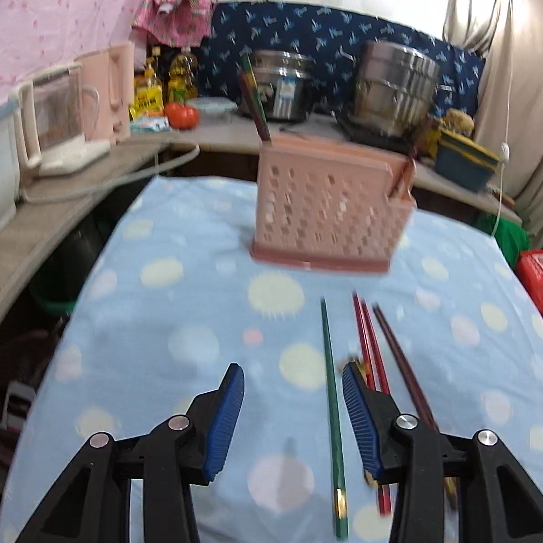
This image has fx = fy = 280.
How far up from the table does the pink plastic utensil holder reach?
approximately 14.3 cm
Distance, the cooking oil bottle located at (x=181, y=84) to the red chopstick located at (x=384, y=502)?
approximately 113.0 cm
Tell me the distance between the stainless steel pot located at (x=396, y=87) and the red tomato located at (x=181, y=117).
approximately 61.8 cm
